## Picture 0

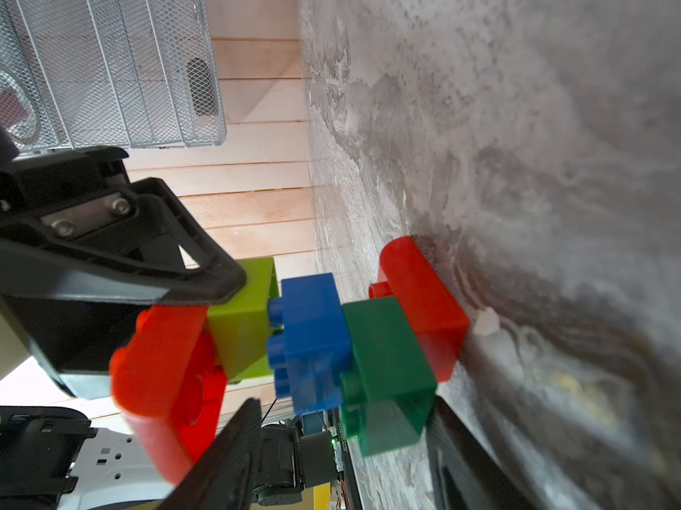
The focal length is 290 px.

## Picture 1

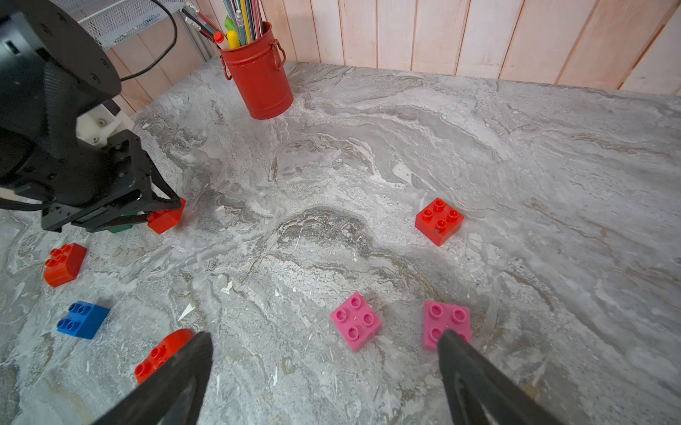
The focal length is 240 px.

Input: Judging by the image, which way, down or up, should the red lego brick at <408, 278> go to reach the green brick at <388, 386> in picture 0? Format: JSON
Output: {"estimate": "down"}
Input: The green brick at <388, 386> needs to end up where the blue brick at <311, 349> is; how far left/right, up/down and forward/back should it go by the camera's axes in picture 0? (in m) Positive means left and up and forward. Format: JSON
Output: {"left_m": 0.020, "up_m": 0.008, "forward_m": 0.004}
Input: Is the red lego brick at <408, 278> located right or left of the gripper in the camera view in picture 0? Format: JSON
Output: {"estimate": "right"}
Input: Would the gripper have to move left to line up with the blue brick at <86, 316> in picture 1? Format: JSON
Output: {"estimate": true}
